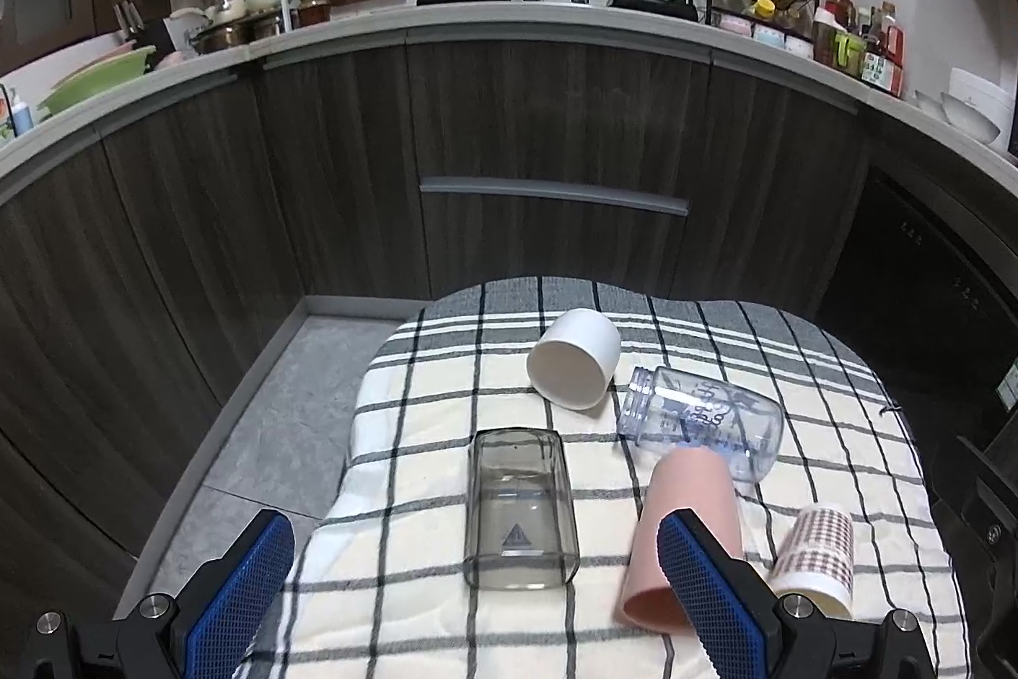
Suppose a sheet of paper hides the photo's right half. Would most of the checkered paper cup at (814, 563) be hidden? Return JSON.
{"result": "yes"}
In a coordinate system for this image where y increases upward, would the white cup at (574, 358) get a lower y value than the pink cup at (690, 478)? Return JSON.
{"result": "no"}
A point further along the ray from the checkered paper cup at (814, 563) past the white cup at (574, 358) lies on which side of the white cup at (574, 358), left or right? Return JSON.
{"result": "left"}
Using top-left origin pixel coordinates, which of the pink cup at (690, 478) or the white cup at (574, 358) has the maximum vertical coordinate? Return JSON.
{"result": "the pink cup"}
